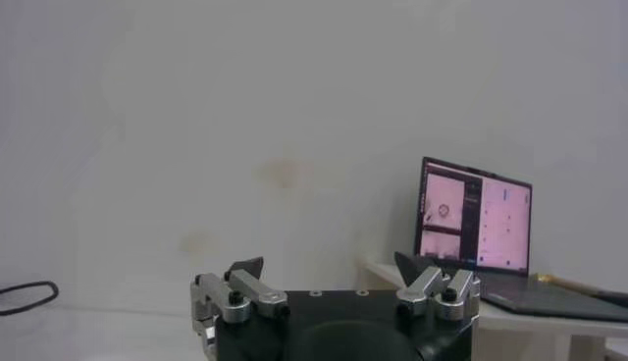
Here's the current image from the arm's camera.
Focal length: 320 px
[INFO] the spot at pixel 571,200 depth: 39 in
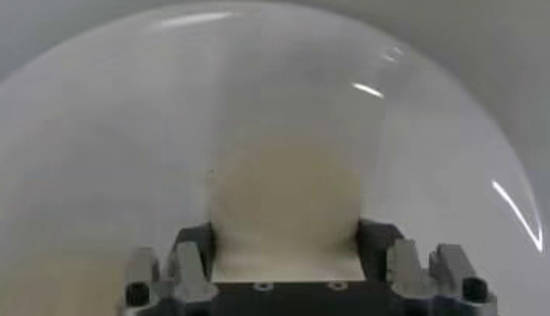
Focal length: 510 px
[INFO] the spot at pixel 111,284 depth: 9 in
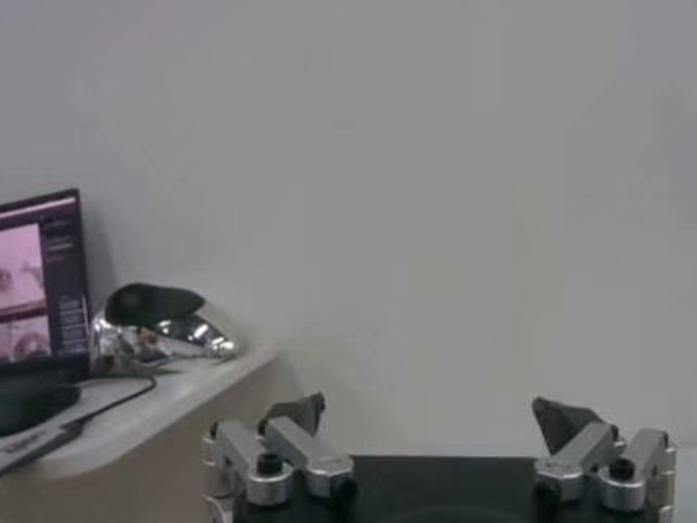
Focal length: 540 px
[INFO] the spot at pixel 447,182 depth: 27 in
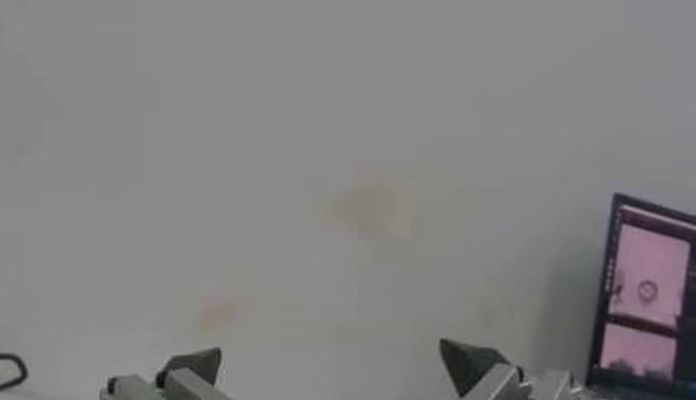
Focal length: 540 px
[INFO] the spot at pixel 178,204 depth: 26 in
